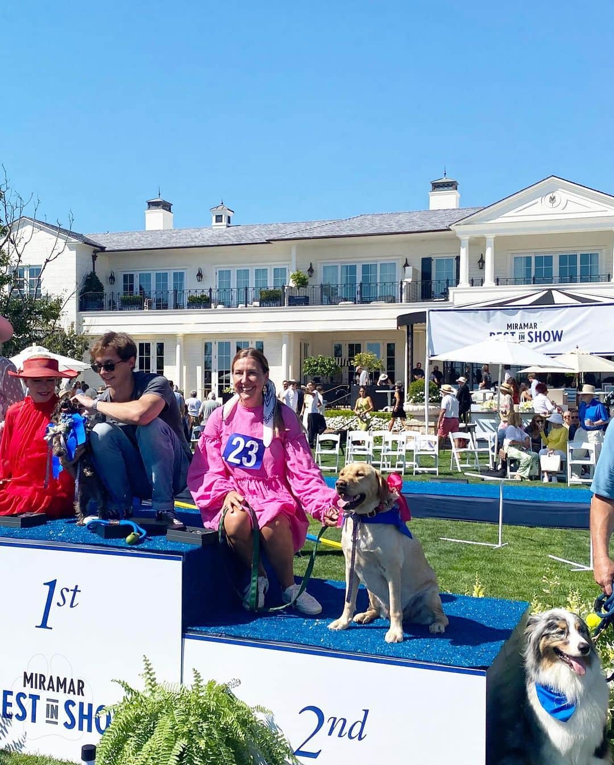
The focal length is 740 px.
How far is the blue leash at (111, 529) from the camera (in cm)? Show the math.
Edge pixels: (84, 520), (146, 536)
Physical size ≈ 32.6 cm
Apparent size = sqrt((146 - 84)^2 + (536 - 520)^2) = 64 px
Depth = focal length * physical size / apparent size = 740 * 32.6 / 64 = 376.9 cm
